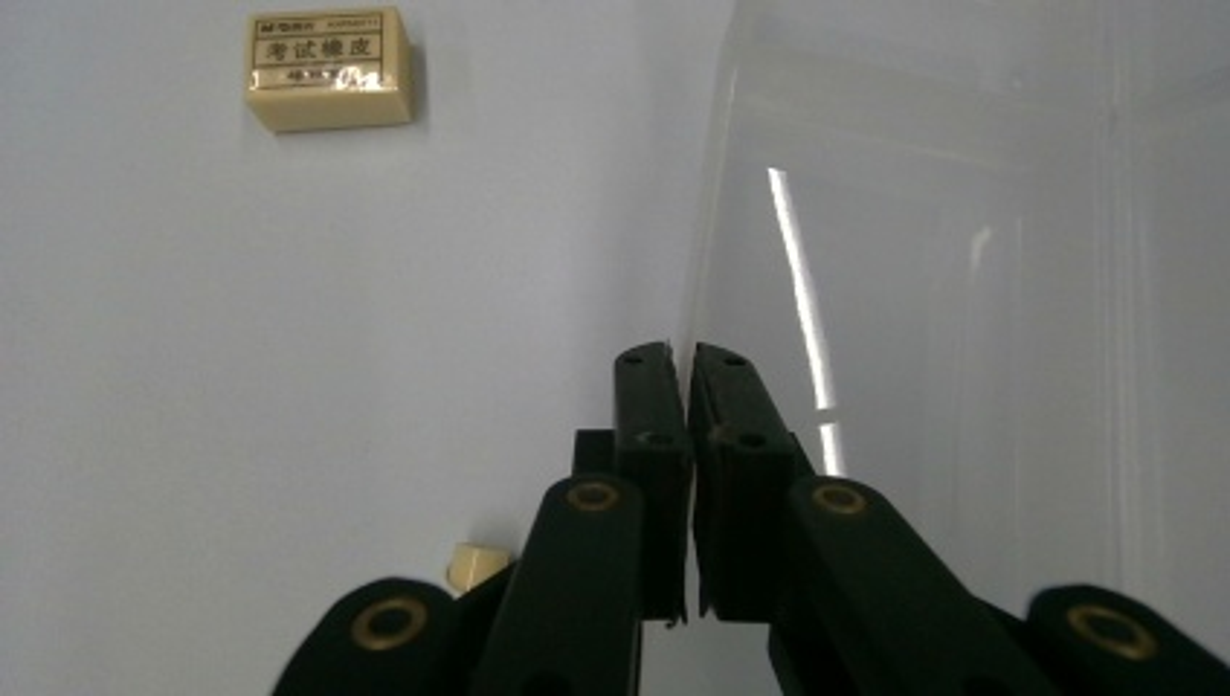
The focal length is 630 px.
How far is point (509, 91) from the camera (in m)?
0.149
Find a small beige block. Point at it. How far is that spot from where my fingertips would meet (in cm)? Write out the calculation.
Where the fingertips would meet: pixel (664, 384), depth ~ 11.2 cm
Small beige block: pixel (332, 59), depth ~ 13.5 cm
Forward = object depth - fingertip depth = 13.5 - 11.2 = 2.3 cm
Right of the fingertips ~ -6.9 cm
Down from the fingertips ~ -6.9 cm
Distance = sqrt(forward**2 + right**2 + down**2) = sqrt(2.3**2 + (-6.9)**2 + (-6.9)**2) = 10.0 cm
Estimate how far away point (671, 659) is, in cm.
11.4
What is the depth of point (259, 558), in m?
0.122
